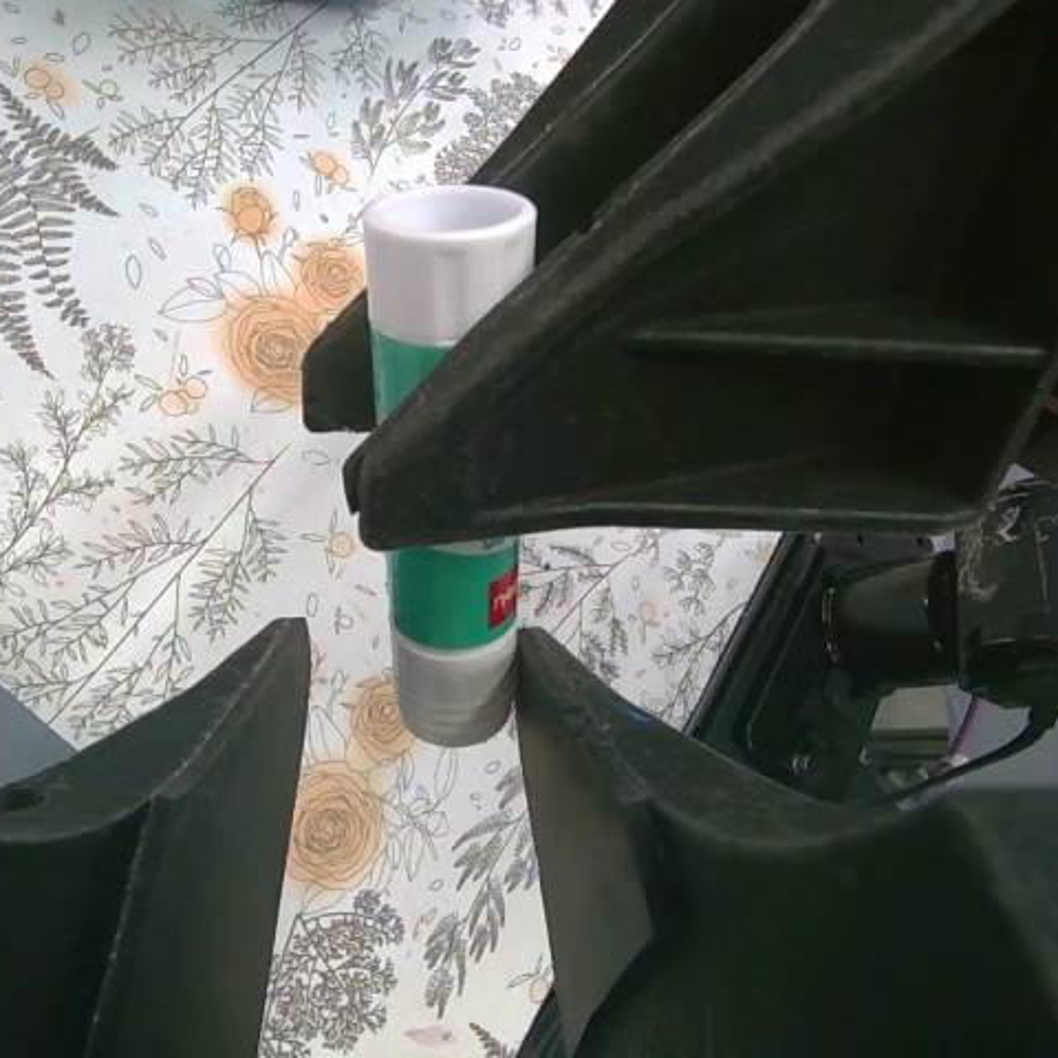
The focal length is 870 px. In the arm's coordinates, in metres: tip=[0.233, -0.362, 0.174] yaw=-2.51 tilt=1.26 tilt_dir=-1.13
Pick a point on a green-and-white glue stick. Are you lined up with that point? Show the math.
Green-and-white glue stick: pixel (446, 247)
Spot straight below the gripper: (171, 725)
Gap right in the picture ≈ -0.032 m, after correcting for the viewing angle (in raw pixels, the point is right of the landing spot)
Gap up in the picture ≈ 0.026 m
Picture right, in the arm's axes = (cos(yaw), sin(yaw)) = (cos(-2.51), sin(-2.51)) = (-0.807, -0.590)
Picture up, in the arm's axes = (-sin(yaw), cos(yaw)) = (0.590, -0.807)
Move = gap right × picture right + gap up × picture up = -0.032 × (-0.807, -0.590) + 0.026 × (0.590, -0.807) = (0.041, -0.002) m
Target = tip + move = (0.233, -0.362) + (0.041, -0.002) = (0.274, -0.364) m
Distance to move = √(0.041² + (-0.002)²) = 0.041 m
Lined up (within 0.02 m)? 0.041 ≥ 0.02, so no
